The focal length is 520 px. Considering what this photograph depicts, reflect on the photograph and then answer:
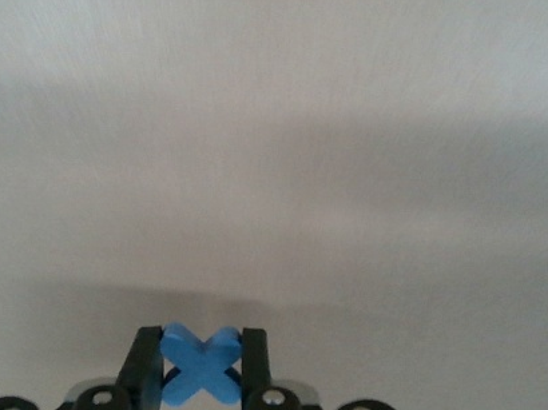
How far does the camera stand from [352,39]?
0.171 metres

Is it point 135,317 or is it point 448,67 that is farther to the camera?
point 135,317

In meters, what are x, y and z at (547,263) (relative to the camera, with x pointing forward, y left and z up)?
(0.187, -0.094, -0.020)

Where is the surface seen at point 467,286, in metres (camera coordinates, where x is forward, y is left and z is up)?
(0.189, -0.068, -0.029)

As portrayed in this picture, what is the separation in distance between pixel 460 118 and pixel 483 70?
1.7cm

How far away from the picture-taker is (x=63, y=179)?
18.1 centimetres

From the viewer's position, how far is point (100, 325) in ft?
0.636

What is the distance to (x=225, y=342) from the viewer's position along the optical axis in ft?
0.494

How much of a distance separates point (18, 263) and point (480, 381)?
17.7cm

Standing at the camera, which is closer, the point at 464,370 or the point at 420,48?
the point at 420,48

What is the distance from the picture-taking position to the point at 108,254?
18.7 cm

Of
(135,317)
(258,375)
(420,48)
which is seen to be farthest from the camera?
(135,317)

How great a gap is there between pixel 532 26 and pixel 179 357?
0.497 ft

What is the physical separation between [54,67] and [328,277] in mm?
122

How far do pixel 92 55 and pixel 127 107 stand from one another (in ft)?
0.070

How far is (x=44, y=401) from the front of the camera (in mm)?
201

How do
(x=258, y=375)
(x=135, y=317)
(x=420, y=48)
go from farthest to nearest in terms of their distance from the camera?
(x=135, y=317), (x=420, y=48), (x=258, y=375)

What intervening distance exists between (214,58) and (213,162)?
0.117 feet

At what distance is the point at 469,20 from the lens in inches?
6.67

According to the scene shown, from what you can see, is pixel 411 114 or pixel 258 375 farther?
pixel 411 114

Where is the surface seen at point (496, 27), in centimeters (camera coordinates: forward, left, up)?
(17.0, -7.2, 5.8)

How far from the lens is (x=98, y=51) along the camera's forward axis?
17.1 centimetres

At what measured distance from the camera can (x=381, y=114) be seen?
0.176 metres
